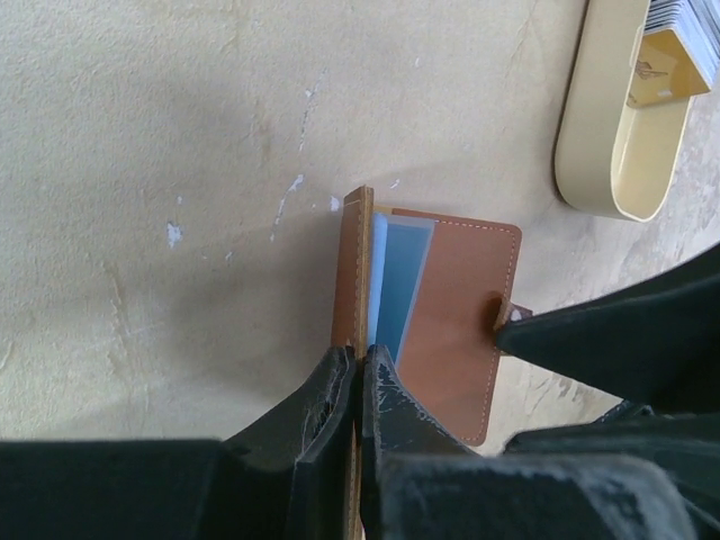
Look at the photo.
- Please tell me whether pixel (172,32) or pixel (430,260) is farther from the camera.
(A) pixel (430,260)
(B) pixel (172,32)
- (A) pixel (430,260)
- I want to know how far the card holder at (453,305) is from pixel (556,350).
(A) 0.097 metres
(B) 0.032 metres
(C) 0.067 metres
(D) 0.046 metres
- (D) 0.046 metres
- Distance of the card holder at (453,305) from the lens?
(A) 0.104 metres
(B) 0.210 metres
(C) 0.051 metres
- (B) 0.210 metres
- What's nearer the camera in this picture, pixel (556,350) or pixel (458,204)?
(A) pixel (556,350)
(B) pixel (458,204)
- (A) pixel (556,350)
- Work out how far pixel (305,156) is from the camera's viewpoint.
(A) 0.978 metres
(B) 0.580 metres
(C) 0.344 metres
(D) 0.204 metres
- (D) 0.204 metres
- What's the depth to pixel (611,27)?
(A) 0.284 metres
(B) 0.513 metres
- (A) 0.284 metres
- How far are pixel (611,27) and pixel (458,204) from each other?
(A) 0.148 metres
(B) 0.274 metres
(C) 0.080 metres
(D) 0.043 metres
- (A) 0.148 metres
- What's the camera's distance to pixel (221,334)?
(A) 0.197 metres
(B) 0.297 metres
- (A) 0.197 metres
